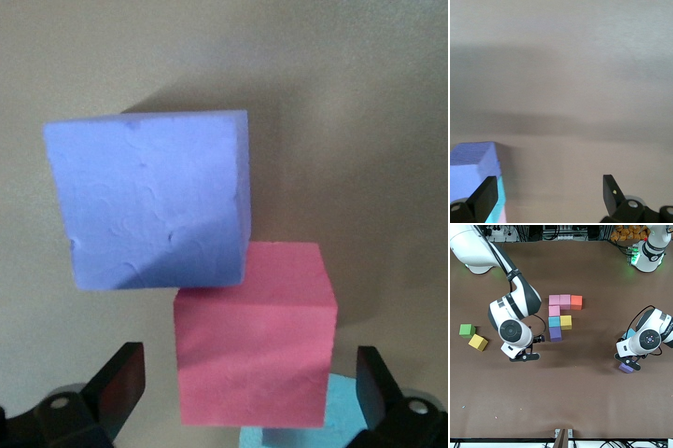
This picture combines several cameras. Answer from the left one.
In this image, how far are the gripper's fingertips from the loose purple cube located at <154, 210> in m?
Answer:
It's 0.087 m.
